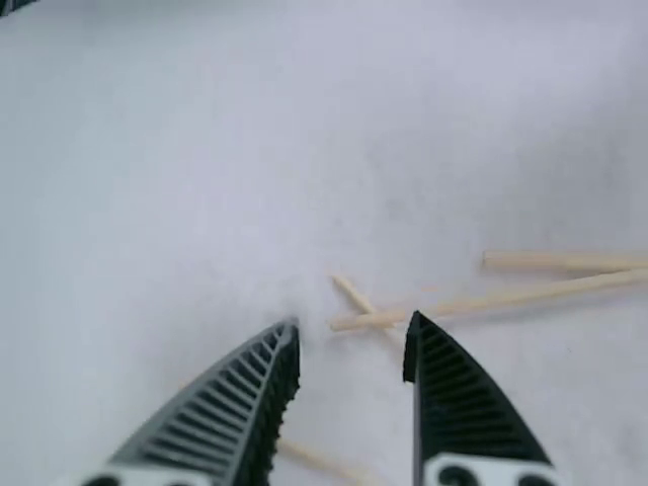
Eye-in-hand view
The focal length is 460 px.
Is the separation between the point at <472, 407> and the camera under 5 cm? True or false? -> False.
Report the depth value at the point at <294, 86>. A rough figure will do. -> 25 cm.
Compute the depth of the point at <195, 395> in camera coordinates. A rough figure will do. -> 10 cm.
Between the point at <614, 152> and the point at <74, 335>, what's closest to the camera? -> The point at <614, 152>.
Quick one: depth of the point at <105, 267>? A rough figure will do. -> 25 cm.
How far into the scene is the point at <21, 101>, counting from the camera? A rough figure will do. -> 34 cm.
